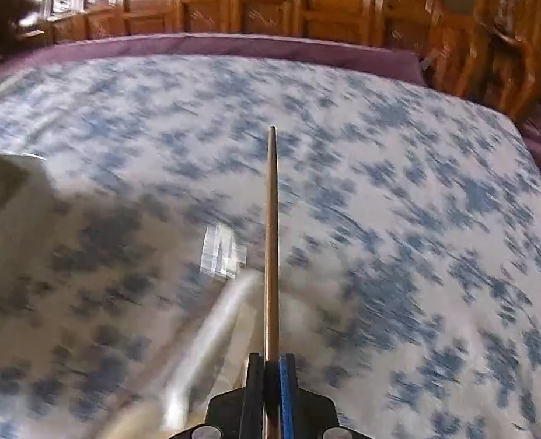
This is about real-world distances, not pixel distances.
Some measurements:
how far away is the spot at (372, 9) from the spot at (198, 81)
81.0 cm.
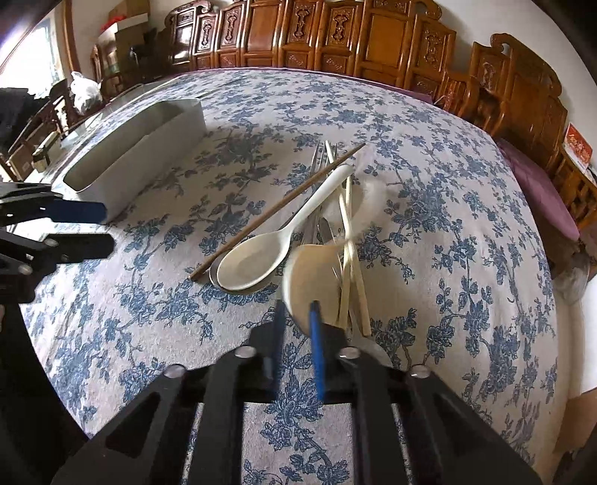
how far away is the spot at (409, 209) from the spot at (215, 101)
41.4 cm.
